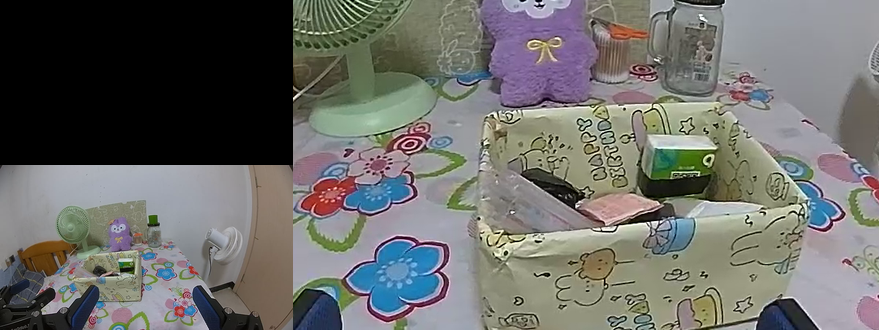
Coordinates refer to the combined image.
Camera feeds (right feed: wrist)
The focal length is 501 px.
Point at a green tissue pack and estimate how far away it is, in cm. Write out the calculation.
Pixel: (678, 162)
Endpoints: (638, 165), (713, 168)
Size in the image = √((713 − 638)² + (168 − 165)²) = 75 px
True size ≈ 5.9 cm
Distance = focal length × true size / size in the image = 501 × 5.9 / 75 = 39.4 cm
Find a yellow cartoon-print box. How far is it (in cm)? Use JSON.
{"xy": [634, 275], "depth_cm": 27.3}
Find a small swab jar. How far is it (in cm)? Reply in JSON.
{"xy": [613, 51], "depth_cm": 68.1}
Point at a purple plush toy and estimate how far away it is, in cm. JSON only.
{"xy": [538, 39], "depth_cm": 61.5}
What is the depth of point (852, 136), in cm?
92.1
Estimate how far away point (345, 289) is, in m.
0.35
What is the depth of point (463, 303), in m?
0.34
